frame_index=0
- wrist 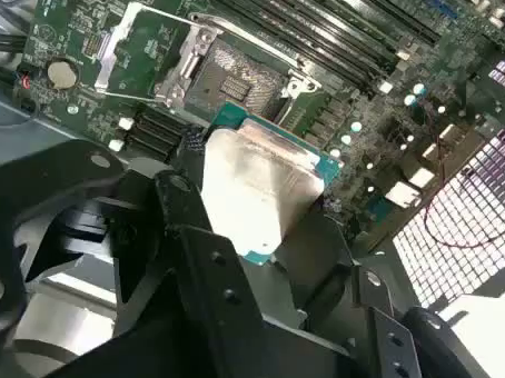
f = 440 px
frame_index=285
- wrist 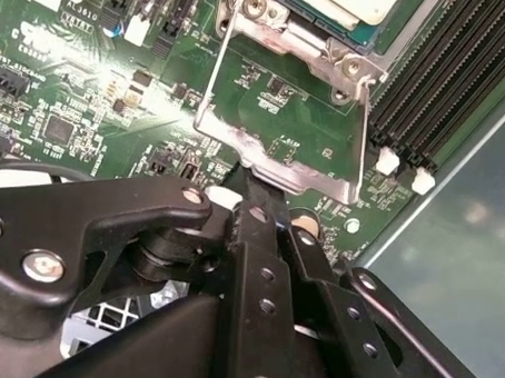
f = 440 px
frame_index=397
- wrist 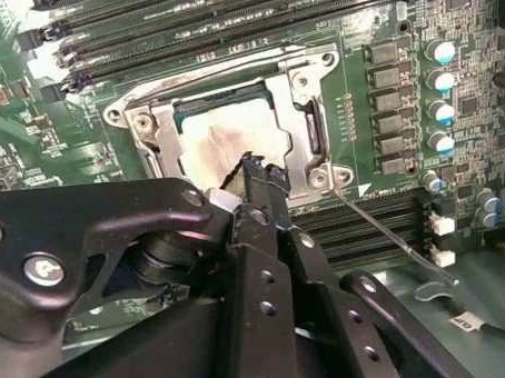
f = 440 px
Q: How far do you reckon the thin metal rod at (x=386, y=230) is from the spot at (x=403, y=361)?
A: 126 mm
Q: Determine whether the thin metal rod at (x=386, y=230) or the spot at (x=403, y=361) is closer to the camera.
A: The spot at (x=403, y=361)
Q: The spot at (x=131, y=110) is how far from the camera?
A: 186 mm
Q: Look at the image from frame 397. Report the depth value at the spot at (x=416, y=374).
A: 99 mm
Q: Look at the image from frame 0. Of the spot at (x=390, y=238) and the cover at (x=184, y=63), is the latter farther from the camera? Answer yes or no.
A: No
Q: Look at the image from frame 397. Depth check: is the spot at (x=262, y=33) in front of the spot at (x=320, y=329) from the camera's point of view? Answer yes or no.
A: No
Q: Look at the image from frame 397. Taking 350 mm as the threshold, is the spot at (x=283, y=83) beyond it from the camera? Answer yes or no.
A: No
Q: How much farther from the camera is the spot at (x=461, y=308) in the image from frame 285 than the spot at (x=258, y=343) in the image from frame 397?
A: 116 mm
